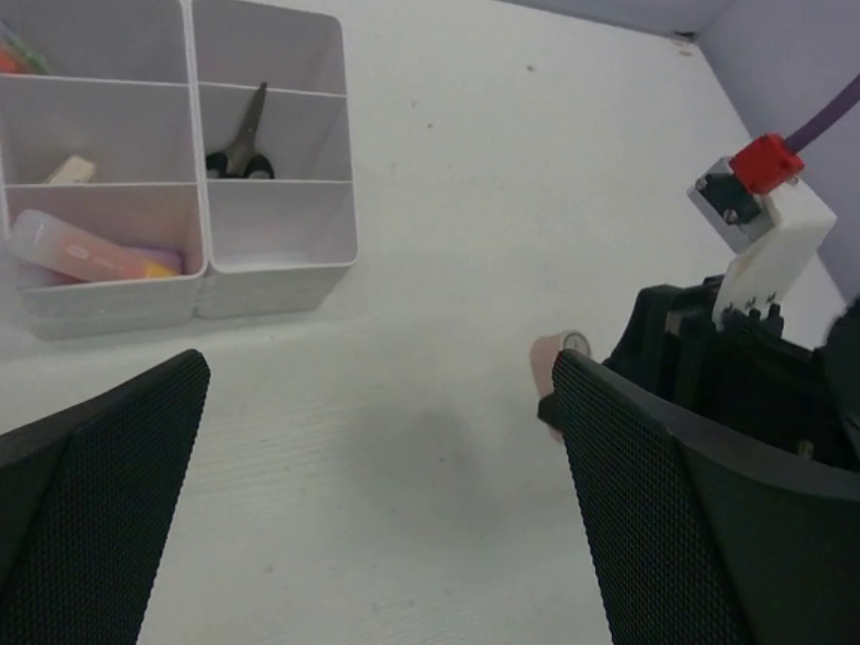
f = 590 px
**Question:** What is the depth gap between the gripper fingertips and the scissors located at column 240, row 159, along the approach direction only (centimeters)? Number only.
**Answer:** 24.4

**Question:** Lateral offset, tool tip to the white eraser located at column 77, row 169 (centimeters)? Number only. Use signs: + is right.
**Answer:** -18.1

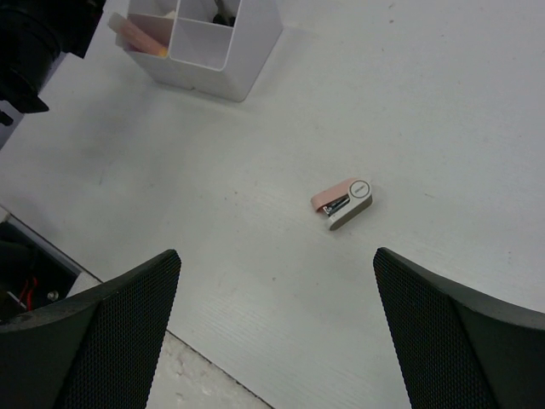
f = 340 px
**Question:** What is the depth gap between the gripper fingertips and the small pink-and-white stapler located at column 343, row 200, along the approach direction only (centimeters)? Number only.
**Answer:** 16.0

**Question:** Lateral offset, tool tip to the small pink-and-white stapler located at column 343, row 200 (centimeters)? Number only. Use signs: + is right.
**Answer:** +7.1

